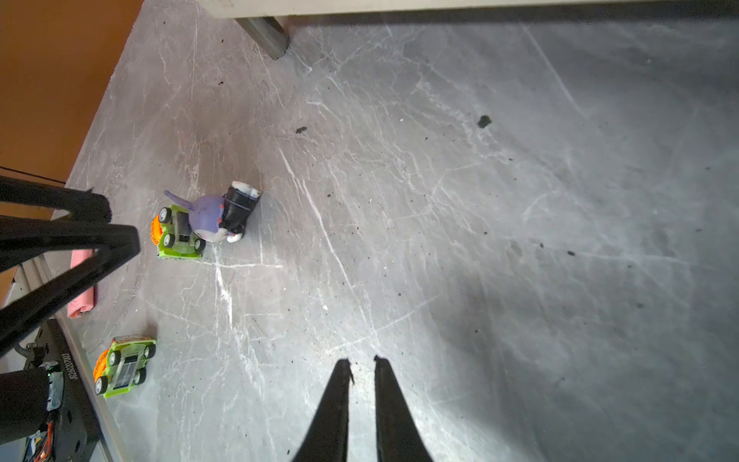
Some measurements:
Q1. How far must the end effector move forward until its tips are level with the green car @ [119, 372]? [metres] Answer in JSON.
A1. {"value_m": 0.083}

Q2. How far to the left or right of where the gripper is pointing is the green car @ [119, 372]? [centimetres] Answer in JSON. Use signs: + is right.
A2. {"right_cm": -20.2}

